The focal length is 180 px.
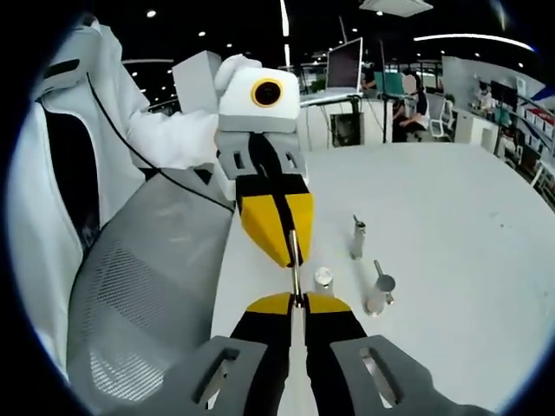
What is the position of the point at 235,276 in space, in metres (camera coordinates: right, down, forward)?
(-0.080, 0.097, 0.257)

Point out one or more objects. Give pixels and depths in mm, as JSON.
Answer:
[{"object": "thin cotter pin", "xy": [295, 260], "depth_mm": 106}, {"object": "bare-topped metal pin", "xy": [324, 279], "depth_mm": 162}]

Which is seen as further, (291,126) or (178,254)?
(178,254)

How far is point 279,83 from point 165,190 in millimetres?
252

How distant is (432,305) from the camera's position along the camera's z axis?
0.157 m

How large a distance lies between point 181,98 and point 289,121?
4.903m

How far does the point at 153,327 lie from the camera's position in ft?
0.500

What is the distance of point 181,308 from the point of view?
8.34 inches

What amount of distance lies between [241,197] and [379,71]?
204.8 cm

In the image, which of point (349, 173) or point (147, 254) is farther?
point (349, 173)

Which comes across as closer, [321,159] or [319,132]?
[321,159]

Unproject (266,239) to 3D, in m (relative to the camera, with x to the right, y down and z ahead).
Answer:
(-0.013, 0.017, 0.108)

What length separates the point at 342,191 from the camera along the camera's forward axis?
382mm

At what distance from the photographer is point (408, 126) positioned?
5.696 ft

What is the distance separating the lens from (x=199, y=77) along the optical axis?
10.280 ft

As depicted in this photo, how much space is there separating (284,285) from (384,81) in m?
1.956

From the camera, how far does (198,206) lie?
0.315 meters

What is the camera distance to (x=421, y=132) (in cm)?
170.4
